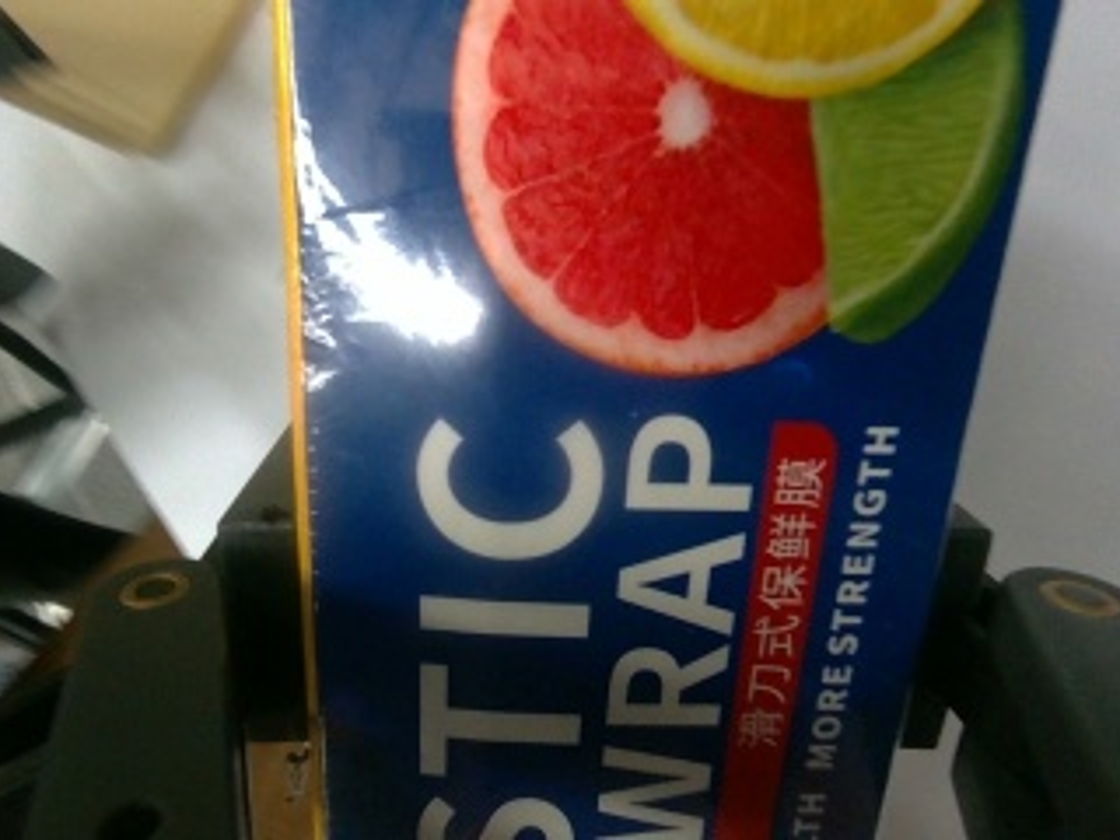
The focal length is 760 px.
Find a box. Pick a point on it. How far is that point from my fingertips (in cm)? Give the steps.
Where the fingertips would meet: at (548, 463), depth ≈ 11.2 cm
Box: at (645, 239), depth ≈ 5.0 cm
Forward = object depth − fingertip depth = 5.0 − 11.2 = -6.2 cm
Right of the fingertips ≈ 0.1 cm
Down from the fingertips ≈ -1.8 cm
Total distance = √(forward² + right² + down²) = √((-6.2)² + 0.1² + (-1.8)²) = 6.5 cm
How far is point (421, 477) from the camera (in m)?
0.056
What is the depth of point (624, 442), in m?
0.054
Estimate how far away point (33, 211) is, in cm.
38.5
